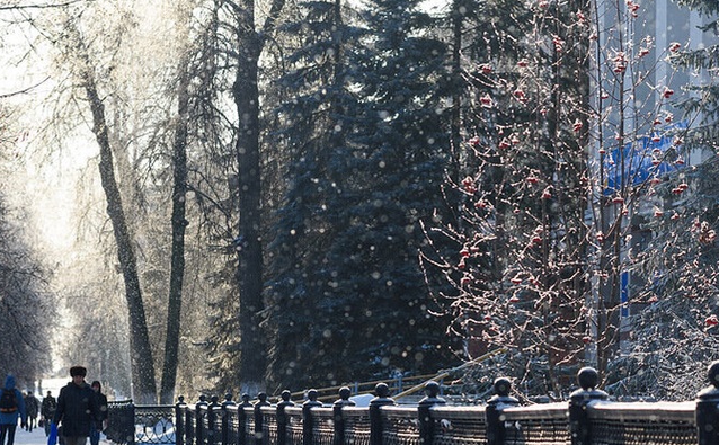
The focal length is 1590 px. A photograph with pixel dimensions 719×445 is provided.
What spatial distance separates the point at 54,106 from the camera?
42868mm

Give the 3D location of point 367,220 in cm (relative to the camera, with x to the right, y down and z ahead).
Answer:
(22, -6, 4150)

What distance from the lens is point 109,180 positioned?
154ft

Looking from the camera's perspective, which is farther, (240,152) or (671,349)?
(240,152)

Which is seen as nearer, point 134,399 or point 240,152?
point 240,152

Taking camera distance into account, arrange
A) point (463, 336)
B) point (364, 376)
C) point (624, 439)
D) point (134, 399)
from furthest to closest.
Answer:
point (134, 399), point (364, 376), point (463, 336), point (624, 439)

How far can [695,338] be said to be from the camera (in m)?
19.7

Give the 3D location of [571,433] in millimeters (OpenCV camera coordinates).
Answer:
(1292, 1284, 9605)

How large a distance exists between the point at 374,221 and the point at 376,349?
11.0ft

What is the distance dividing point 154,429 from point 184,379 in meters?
12.2

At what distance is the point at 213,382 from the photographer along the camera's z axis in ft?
181

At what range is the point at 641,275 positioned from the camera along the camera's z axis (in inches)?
860

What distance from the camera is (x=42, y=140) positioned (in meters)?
42.7

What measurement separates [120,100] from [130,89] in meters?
0.52

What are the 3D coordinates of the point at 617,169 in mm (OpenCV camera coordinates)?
(3415, -704, 20921)

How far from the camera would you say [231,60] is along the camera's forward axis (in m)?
44.7

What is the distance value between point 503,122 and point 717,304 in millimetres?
19703

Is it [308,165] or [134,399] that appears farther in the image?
[134,399]

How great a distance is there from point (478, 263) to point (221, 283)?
1374cm

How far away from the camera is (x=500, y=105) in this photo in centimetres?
3672

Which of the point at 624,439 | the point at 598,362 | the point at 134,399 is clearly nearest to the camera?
the point at 624,439

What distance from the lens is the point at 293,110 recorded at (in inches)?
1734

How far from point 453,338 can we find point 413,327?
144 cm
